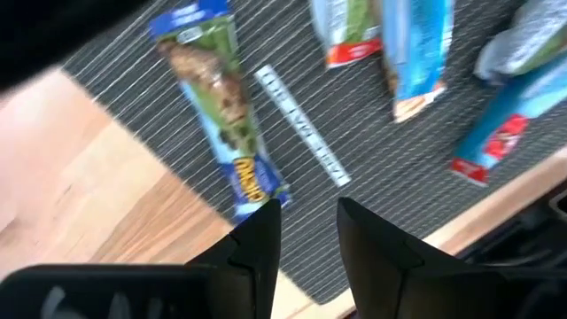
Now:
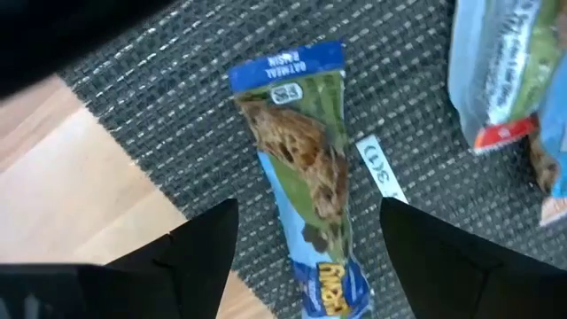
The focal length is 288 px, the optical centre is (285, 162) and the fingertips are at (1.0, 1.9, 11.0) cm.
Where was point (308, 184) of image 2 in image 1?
[215, 99]
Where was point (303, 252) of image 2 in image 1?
[223, 152]
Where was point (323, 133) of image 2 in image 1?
[220, 60]
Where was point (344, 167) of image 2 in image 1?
[239, 84]
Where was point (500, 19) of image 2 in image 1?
out of view
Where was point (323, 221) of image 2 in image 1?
[230, 125]
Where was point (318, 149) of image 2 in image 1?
[217, 71]
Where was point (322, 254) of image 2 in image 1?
[236, 151]
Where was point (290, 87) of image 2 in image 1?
[192, 30]
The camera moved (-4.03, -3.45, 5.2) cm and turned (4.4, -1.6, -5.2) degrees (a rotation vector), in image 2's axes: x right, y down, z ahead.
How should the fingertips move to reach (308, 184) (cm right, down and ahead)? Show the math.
Match in image 1: (215, 99)
Lens distortion: small
Corrected for the turn = (215, 99) rotated by (-4.4, 1.6, 5.2) degrees = (229, 117)
Shift in x = 229 - 308 = -79 px
Pixels from centre = 229 - 285 = -56 px
Depth = (focal length * move right - pixels from centre * move ahead) / shift = (288 * (-4.03) - (-56) * 5.2) / (-79) = (-1160.64 - (-291.2)) / (-79) = -869.44 / (-79) = 11.0 cm
Right of the camera = (x - centre x) * depth / focal length = (308 - 285) * 11.0 / 288 = 0.9 cm
Down from the camera = (y - centre y) * depth / focal length = (184 - 162) * 11.0 / 288 = 0.8 cm
Offset = (right, down, depth) - fingertips = (0.9, 0.8, 11.0) - (1.0, 1.9, 11.0) = (-0.1, -1.1, 0.0) cm
Between the fingers? yes
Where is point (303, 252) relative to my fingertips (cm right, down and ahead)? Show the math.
Match in image 1: (223, 152)
Lens distortion: small
Corrected for the turn = (223, 152) rotated by (-4.4, 1.6, 5.2) degrees = (232, 169)
Shift in y = 169 - 252 = -83 px
Pixels from centre = 169 - 162 = 7 px
Depth = (focal length * move down - pixels from centre * move ahead) / shift = (288 * (-3.45) - 7 * 5.2) / (-83) = (-993.6 - 36.4) / (-83) = -1030 / (-83) = 12.4 cm
Right of the camera = (x - centre x) * depth / focal length = (303 - 285) * 12.4 / 288 = 0.8 cm
Down from the camera = (y - centre y) * depth / focal length = (252 - 162) * 12.4 / 288 = 3.9 cm
Offset = (right, down, depth) - fingertips = (0.8, 3.9, 12.4) - (1.0, 1.9, 11.0) = (-0.2, 2.0, 1.4) cm
Between the fingers? no
